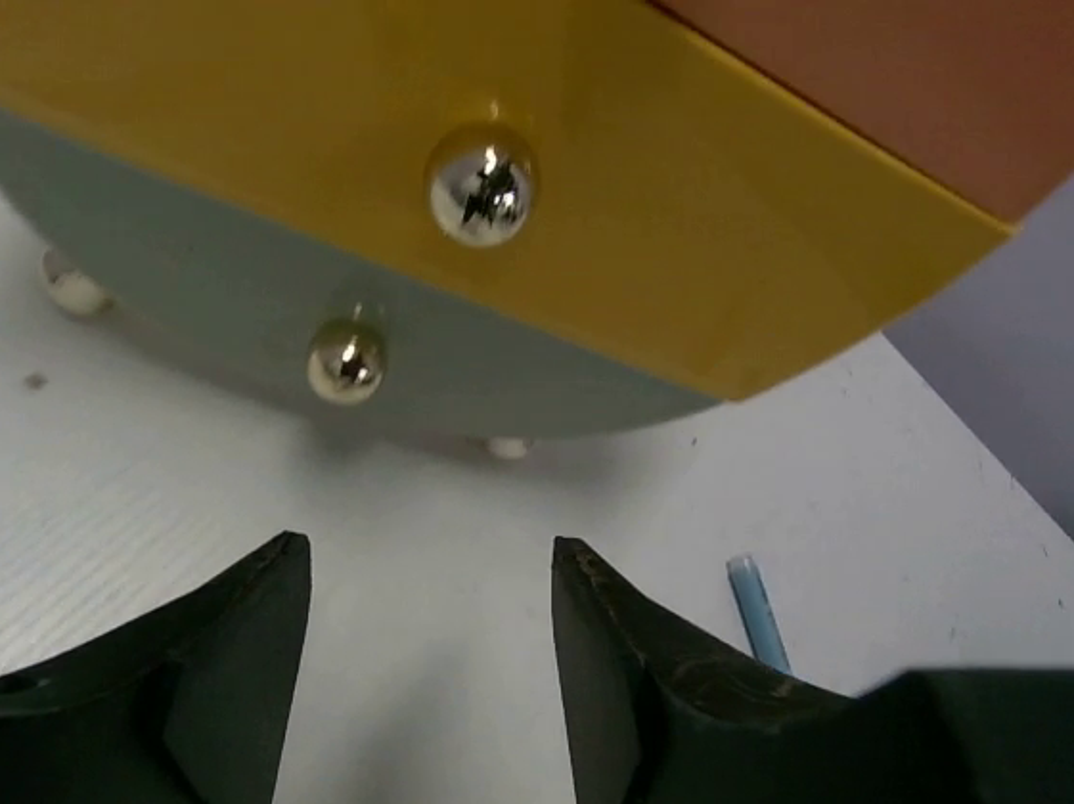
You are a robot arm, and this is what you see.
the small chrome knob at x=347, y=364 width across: 0.8 inches
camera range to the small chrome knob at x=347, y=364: 7.9 inches
